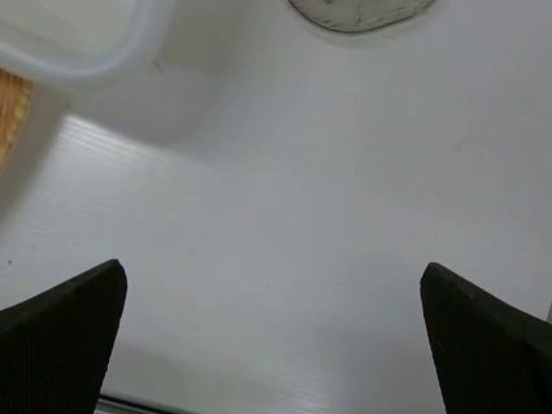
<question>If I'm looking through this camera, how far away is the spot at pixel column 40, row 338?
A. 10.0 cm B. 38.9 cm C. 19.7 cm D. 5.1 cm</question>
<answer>A. 10.0 cm</answer>
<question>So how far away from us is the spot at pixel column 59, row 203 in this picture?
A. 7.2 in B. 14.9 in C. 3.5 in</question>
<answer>B. 14.9 in</answer>
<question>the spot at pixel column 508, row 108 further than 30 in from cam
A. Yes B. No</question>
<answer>B. No</answer>
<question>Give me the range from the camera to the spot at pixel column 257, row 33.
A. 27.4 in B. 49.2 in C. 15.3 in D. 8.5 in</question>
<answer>C. 15.3 in</answer>
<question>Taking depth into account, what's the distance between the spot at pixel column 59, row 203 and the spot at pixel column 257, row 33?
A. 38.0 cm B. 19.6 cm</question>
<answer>B. 19.6 cm</answer>
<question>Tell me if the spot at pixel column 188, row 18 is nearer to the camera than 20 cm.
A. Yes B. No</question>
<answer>B. No</answer>
